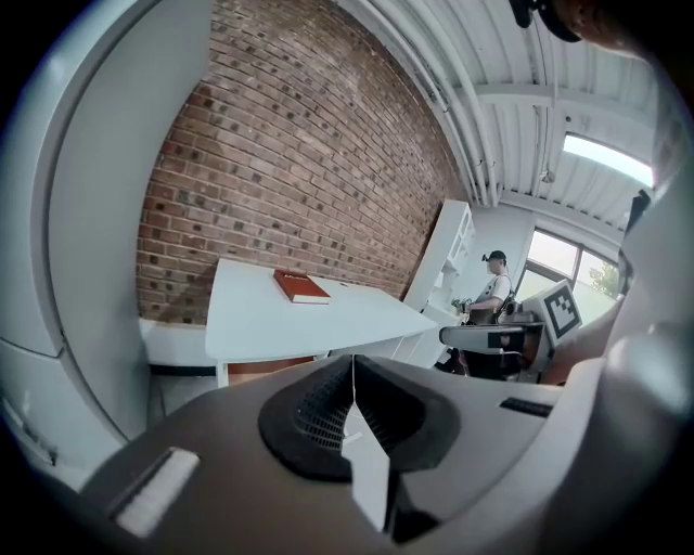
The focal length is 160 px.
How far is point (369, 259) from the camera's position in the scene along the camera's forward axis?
1309 mm

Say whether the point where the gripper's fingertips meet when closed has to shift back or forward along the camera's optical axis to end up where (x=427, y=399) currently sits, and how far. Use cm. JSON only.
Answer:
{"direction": "back", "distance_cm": 6.1}

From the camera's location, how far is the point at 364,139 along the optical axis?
873mm

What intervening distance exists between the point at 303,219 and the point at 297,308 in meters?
0.531

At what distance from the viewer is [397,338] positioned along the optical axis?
0.876 meters

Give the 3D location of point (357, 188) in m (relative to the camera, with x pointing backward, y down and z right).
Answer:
(-0.990, -0.564, 0.051)

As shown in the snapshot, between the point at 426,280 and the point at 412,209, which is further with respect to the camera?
the point at 426,280

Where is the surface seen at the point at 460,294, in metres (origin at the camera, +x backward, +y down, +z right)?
(-2.322, 0.315, 1.772)

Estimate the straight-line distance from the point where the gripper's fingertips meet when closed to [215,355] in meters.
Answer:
0.304

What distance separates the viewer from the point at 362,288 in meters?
1.238

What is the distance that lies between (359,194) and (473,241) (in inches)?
85.97

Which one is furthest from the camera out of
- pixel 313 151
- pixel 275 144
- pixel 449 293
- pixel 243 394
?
pixel 449 293

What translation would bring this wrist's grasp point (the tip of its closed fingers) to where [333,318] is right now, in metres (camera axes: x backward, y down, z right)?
(-0.484, 0.108, -0.068)

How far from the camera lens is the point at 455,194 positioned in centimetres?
192.5

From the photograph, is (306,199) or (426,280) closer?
(306,199)

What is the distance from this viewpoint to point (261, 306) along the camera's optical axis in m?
0.469

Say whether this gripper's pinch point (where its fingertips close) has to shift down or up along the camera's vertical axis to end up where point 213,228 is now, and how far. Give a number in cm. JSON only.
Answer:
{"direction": "up", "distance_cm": 26.5}

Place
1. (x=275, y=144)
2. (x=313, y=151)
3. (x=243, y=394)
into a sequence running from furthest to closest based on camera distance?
(x=313, y=151) > (x=275, y=144) > (x=243, y=394)

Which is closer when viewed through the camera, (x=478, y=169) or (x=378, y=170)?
(x=378, y=170)

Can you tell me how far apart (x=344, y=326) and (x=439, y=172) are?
1.906 metres

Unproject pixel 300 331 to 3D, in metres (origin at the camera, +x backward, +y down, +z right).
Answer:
(-0.439, 0.160, -0.137)

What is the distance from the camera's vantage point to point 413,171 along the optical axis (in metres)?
1.252

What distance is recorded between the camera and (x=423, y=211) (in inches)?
60.98

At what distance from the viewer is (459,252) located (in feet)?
5.990

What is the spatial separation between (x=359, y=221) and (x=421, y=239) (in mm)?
942

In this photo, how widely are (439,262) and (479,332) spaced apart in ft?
5.452

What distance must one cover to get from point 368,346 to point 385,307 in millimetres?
284
